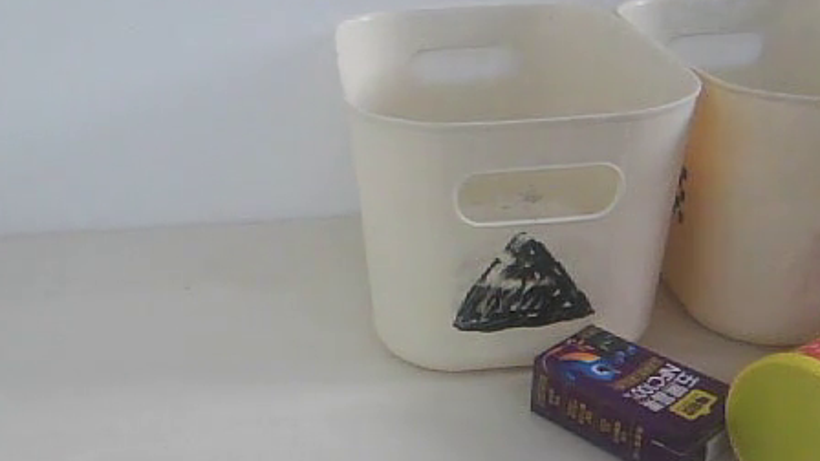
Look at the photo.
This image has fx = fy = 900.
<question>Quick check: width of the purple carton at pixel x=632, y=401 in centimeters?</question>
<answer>5.5 cm.</answer>
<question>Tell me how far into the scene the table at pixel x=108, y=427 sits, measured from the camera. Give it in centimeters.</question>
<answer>45.3 cm.</answer>
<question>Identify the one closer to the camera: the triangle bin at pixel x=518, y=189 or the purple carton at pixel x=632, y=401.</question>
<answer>The purple carton.</answer>
